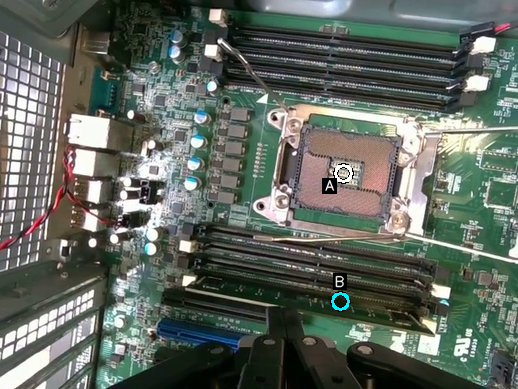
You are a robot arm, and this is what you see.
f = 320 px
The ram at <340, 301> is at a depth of 7.6 inches.
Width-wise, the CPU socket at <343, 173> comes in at 2.3 inches.
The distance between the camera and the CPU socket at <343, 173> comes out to 7.7 inches.
